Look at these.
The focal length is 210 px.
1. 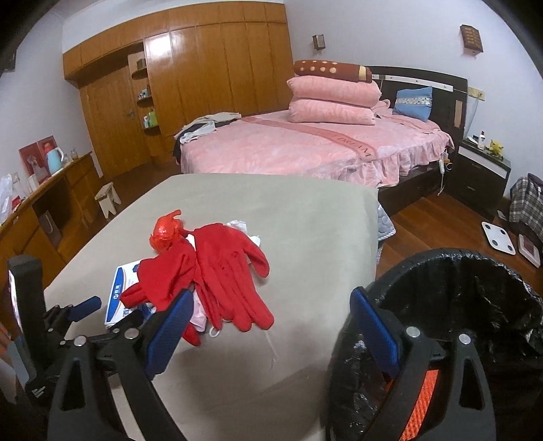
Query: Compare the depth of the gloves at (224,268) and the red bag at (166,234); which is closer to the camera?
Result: gloves
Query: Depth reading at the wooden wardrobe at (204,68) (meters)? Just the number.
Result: 2.229
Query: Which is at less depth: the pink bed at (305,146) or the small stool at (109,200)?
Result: pink bed
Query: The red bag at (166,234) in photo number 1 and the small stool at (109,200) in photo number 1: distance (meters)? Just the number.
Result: 1.937
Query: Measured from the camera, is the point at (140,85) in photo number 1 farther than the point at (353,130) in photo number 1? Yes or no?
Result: Yes
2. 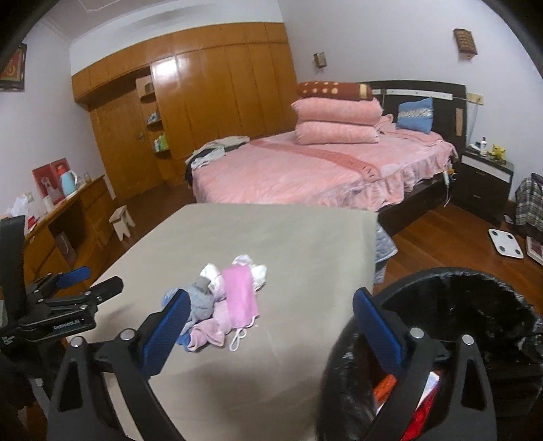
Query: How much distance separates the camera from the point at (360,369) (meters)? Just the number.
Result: 0.168
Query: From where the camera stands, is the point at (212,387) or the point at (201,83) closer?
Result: point at (212,387)
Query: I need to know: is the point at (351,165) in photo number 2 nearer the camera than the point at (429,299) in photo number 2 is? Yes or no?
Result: No
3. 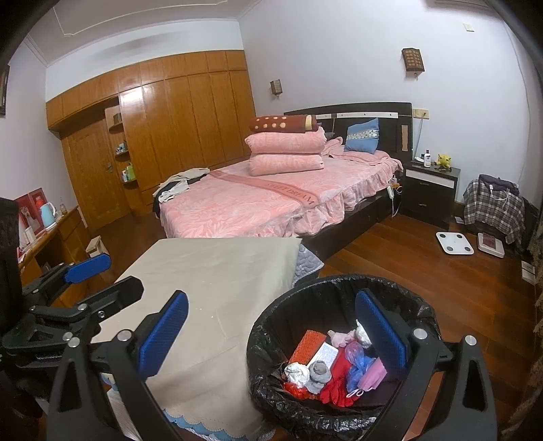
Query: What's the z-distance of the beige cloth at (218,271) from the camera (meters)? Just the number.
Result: 0.560
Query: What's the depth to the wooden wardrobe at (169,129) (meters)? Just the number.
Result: 2.719
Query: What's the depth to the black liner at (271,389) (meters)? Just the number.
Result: 0.235
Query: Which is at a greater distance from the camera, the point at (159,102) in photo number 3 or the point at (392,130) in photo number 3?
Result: point at (159,102) in photo number 3
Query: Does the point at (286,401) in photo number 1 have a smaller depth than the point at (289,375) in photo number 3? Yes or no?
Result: Yes
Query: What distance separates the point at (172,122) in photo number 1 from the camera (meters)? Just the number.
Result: 2.496
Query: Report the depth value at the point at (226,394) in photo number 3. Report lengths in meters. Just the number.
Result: 0.258
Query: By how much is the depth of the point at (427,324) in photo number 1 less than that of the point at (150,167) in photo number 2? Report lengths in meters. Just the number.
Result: 2.876
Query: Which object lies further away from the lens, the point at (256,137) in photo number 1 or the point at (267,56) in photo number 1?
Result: point at (267,56) in photo number 1
